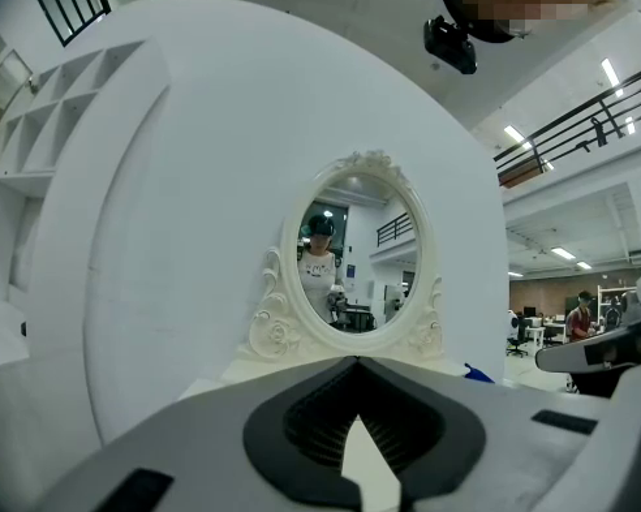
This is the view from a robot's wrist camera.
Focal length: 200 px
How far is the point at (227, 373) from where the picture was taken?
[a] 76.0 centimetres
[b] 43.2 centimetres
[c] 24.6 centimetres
[b] 43.2 centimetres
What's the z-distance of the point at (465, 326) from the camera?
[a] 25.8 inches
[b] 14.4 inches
[a] 25.8 inches
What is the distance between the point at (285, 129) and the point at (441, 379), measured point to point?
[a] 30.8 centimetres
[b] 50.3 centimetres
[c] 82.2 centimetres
[c] 82.2 centimetres
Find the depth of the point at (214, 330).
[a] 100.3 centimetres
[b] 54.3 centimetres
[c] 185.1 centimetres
[b] 54.3 centimetres
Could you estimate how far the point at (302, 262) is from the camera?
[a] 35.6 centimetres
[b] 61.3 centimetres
[b] 61.3 centimetres
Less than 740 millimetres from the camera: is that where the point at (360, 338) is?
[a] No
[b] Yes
[b] Yes
